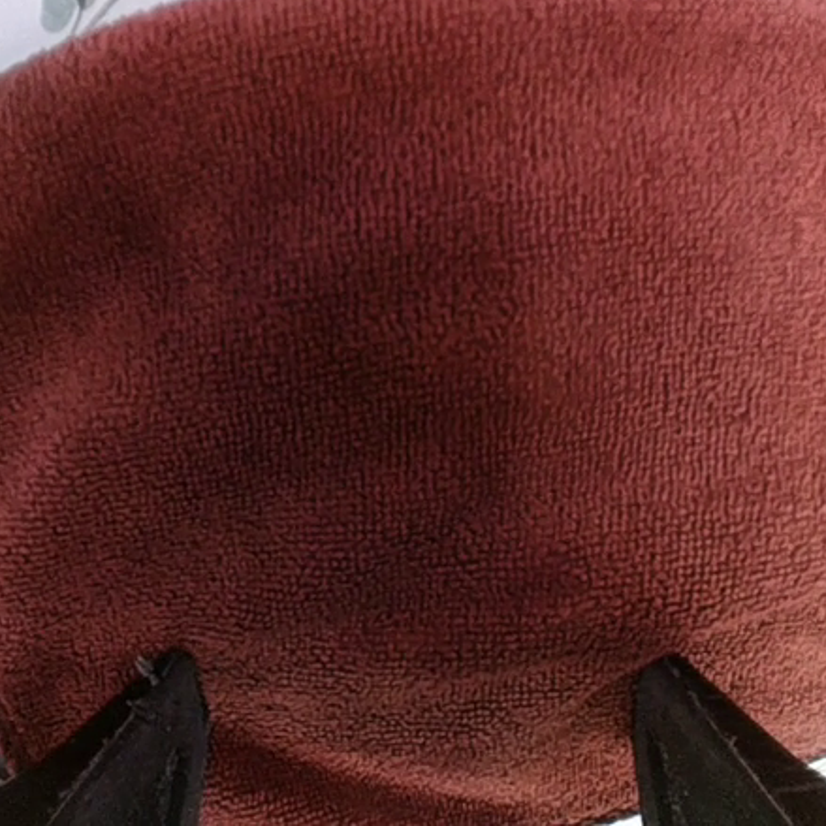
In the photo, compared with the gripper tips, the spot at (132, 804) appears lower.
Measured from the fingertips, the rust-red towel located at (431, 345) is 2 inches away.
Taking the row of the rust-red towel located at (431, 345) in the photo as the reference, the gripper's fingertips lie below it.
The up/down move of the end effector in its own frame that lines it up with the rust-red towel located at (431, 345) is 2 inches up.
